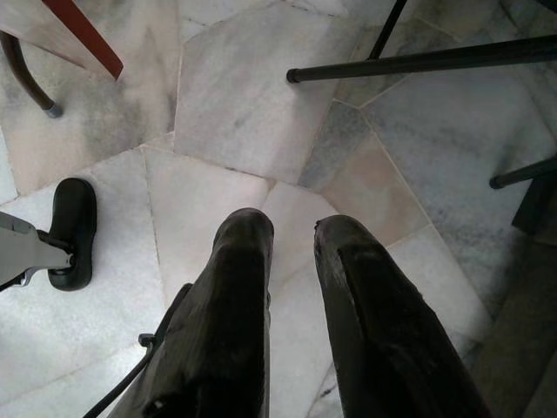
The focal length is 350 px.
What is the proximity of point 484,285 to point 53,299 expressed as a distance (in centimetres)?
79.7

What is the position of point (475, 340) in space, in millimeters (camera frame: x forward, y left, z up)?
(670, -376, -255)

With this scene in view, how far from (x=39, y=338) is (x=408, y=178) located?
729 millimetres

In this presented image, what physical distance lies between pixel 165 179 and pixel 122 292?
0.217 metres

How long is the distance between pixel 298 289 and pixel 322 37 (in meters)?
0.463

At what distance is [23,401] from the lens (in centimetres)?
62.6

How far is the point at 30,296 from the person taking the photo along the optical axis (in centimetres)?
62.4

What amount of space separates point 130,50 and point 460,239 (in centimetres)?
69.8

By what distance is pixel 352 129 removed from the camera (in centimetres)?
64.6

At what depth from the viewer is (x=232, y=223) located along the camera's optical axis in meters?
0.087

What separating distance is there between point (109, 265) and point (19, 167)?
0.765ft

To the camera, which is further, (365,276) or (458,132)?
(458,132)

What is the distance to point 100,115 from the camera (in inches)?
24.52

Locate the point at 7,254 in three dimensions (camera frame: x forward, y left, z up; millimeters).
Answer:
(412, 320, -56)

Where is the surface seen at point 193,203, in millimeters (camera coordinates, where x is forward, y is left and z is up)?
(635, 154, 7)

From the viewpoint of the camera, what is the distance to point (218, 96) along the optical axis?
634 mm

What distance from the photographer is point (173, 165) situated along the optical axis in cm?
63.2

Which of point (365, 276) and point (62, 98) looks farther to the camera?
point (62, 98)

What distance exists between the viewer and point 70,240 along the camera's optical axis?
58.1cm

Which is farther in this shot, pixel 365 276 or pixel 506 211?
pixel 506 211

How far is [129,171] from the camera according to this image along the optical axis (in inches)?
24.73
